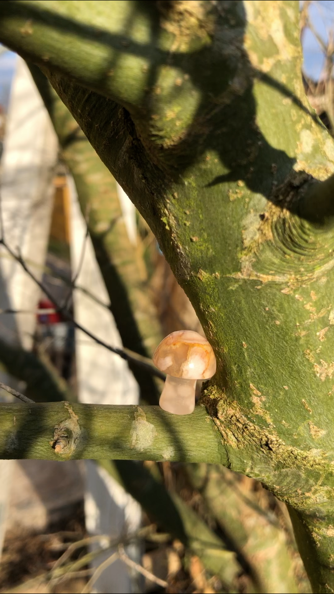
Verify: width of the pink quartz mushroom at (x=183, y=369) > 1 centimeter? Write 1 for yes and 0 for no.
1

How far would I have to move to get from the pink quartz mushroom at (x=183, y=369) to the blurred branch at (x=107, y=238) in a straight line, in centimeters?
21 centimeters

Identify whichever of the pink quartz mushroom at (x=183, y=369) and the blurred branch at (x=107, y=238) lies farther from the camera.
the blurred branch

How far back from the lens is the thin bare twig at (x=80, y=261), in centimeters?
34 centimeters

